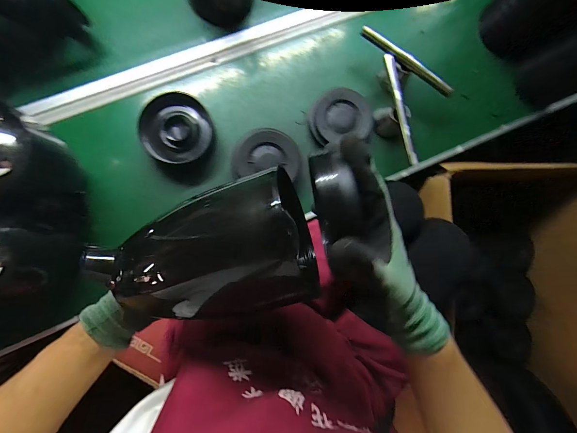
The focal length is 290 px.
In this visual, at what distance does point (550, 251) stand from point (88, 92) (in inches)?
44.62

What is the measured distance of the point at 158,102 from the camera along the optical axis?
482 mm

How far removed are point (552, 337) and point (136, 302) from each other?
1034 mm

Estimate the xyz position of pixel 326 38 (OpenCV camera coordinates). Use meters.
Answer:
(0.074, -0.346, 0.559)

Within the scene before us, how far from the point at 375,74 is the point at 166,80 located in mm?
403

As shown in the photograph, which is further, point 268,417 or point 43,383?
point 43,383

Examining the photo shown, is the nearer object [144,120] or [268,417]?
[268,417]

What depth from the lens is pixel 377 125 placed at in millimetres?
564

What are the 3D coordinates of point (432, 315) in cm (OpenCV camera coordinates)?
(13.2, 9.1, 26.3)

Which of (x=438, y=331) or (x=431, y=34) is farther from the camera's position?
(x=431, y=34)

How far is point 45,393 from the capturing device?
0.902ft

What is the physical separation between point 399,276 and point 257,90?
0.453m

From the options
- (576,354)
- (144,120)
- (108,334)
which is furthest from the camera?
(576,354)

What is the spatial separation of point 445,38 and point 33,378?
0.839 m

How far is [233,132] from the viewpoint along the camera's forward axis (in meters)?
0.537

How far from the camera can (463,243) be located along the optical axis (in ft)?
1.695

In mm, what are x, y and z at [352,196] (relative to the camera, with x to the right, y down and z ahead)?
(49, -15, 223)

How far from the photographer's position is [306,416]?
0.873ft

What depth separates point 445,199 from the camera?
589mm

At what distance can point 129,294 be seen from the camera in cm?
31.4

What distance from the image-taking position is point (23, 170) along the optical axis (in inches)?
13.93

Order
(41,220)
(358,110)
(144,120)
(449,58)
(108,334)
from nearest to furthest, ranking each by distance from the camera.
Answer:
(108,334), (41,220), (144,120), (358,110), (449,58)

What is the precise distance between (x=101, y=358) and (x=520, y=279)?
93.9 centimetres
